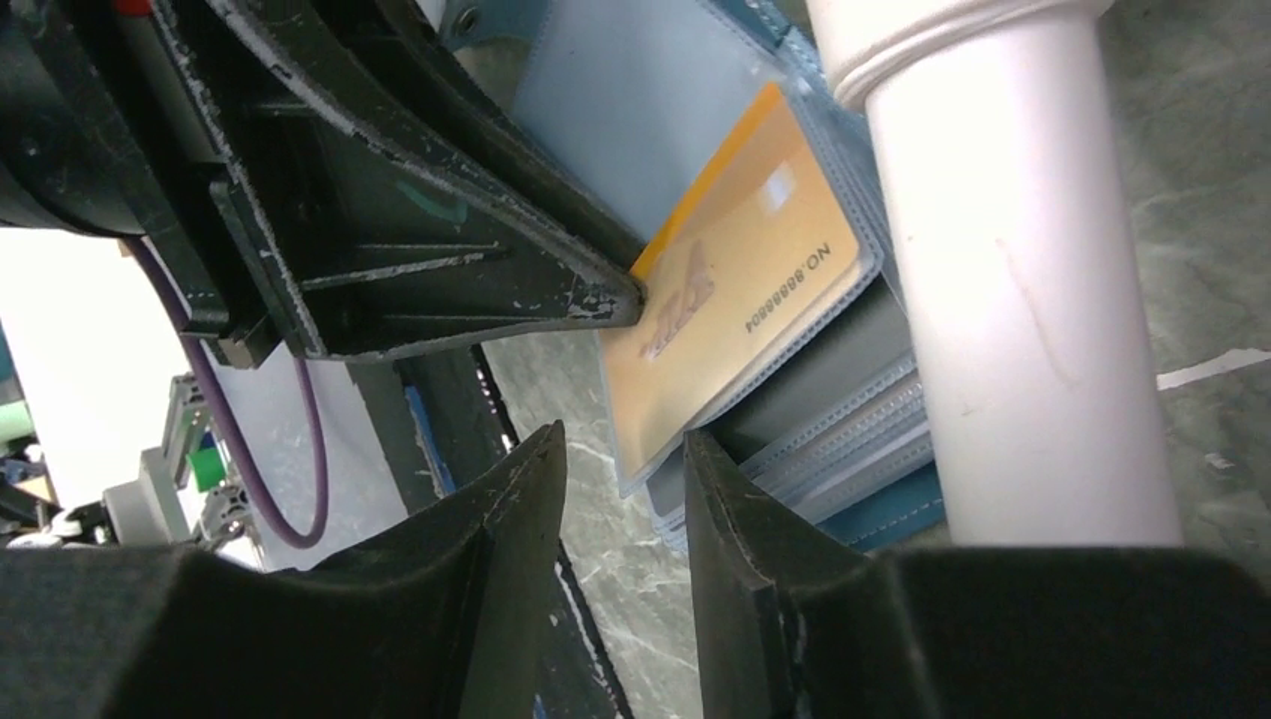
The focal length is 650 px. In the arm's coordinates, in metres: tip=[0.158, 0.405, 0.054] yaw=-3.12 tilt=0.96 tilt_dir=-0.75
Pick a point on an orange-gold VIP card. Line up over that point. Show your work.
Orange-gold VIP card: pixel (748, 268)
Going straight down, the gripper lands at: (668, 421)
Offset right in the picture ≈ 0.019 m
Offset up in the picture ≈ 0.038 m
Picture right, in the arm's axes = (cos(yaw), sin(yaw)) = (cos(-3.12), sin(-3.12)) = (-1.000, -0.022)
Picture up, in the arm's axes = (-sin(yaw), cos(yaw)) = (0.022, -1.000)
Move = offset right × picture right + offset up × picture up = 0.019 × (-1.000, -0.022) + 0.038 × (0.022, -1.000) = (-0.018, -0.038) m
Goal = tip + move = (0.158, 0.405) + (-0.018, -0.038) = (0.140, 0.367) m
Length of the move = √((-0.018)² + (-0.038)²) = 0.042 m
Already lined up (within 0.02 m)? 0.042 ≥ 0.02, so no
